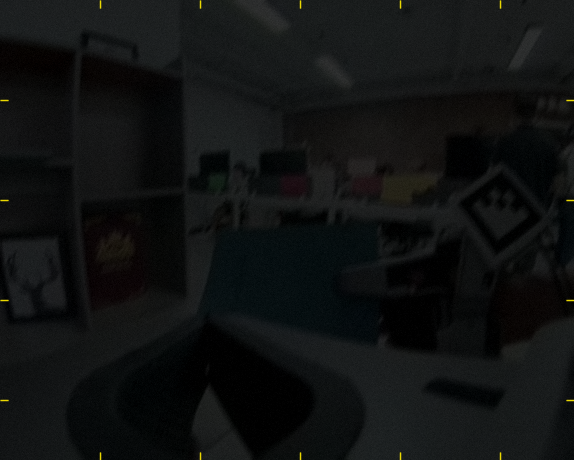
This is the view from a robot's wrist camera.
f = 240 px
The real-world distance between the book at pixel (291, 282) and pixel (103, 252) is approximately 1.4 ft.
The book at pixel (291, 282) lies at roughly 0.9 ft from the camera.
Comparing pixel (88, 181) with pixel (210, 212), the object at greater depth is pixel (210, 212).
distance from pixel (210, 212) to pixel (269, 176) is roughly 6.4 ft
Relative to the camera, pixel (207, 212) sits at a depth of 13.9 ft.
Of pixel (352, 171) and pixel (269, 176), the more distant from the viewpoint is pixel (352, 171).
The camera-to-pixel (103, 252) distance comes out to 1.5 ft.
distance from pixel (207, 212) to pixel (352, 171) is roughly 9.9 ft
